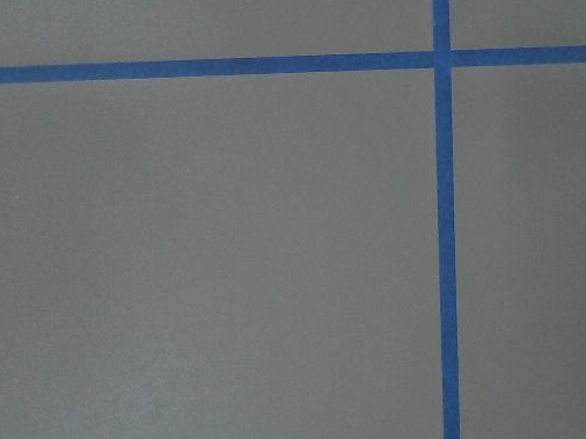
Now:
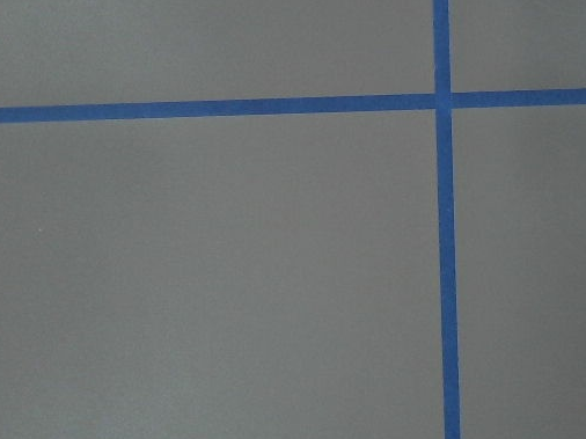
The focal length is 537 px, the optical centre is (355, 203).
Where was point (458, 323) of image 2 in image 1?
[457, 292]
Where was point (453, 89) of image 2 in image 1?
[453, 47]
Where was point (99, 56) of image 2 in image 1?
[75, 12]
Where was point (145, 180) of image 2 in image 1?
[127, 144]
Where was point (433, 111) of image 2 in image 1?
[432, 70]
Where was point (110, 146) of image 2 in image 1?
[89, 109]
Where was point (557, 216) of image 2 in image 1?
[561, 179]
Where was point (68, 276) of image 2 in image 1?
[48, 246]
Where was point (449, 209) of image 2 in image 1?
[449, 173]
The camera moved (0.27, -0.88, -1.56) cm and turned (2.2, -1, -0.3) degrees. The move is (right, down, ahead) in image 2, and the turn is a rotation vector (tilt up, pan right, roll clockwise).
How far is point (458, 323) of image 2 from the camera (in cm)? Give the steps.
Same point in image 1: (457, 292)
Lens distortion: small
Corrected for the turn = (457, 292) rotated by (-2.2, 1, 0.3) degrees = (467, 314)
Parallax in x = 467 - 458 = 9 px, too small to triangulate
Depth by eye ≈ 33.7 cm
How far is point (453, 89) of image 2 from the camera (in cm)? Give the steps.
Same point in image 1: (453, 47)
Lens distortion: small
Corrected for the turn = (453, 47) rotated by (-2.2, 1, 0.3) degrees = (462, 69)
Parallax in y = 69 - 89 = -20 px
Pixels from centre = 69 - 203 = -134 px
Depth = (focal length · move down - pixels from centre · move ahead) / parallax = (537 · (-0.88) - (-134) · (-1.56)) / (-20) = (-472.56 - 209.04) / (-20) = -681.6 / (-20) = 34.1 cm
